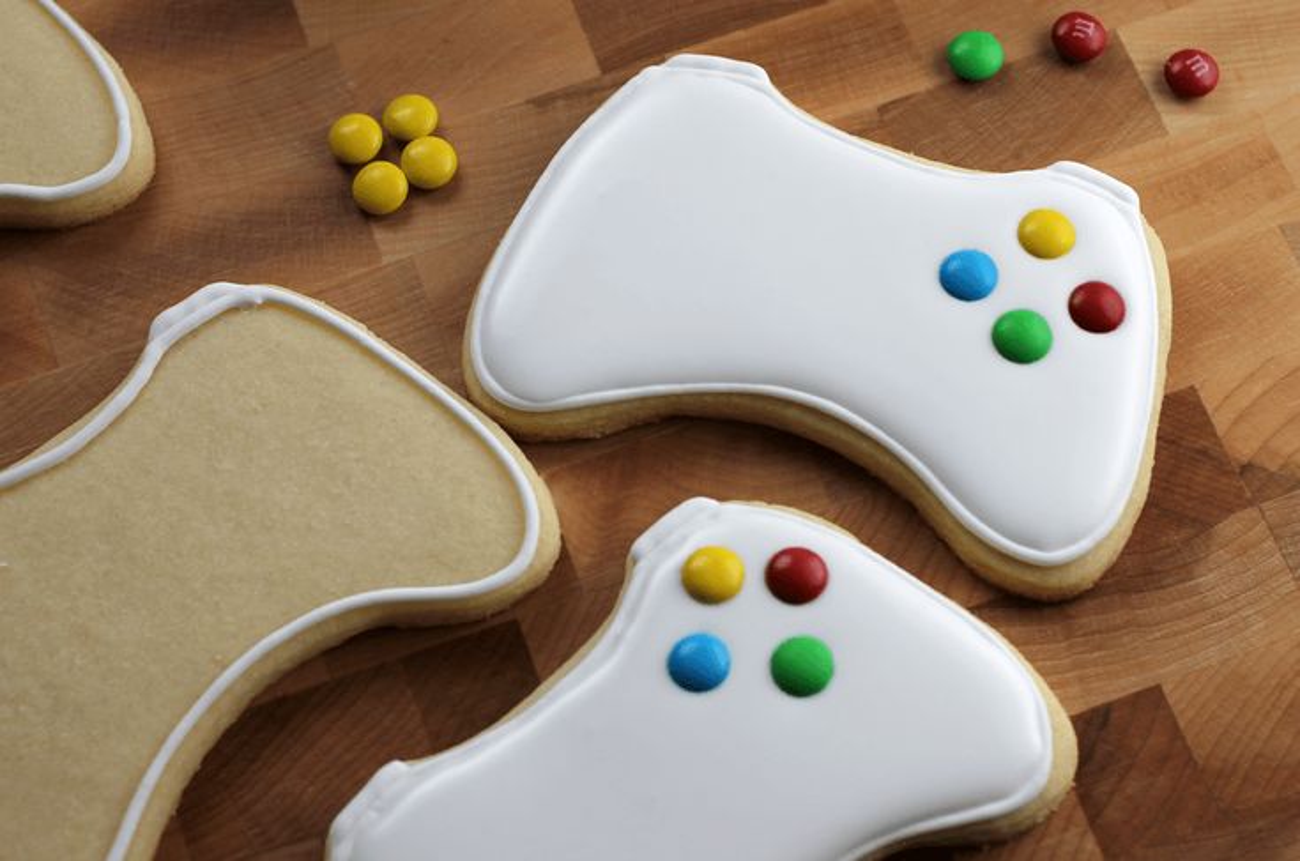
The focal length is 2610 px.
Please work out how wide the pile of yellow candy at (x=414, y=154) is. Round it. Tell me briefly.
0.02 meters, roughly.

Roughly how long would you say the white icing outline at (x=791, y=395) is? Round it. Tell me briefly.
Somewhere around 0.11 meters.

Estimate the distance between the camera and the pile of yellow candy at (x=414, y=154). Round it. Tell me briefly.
Maybe 0.44 meters.

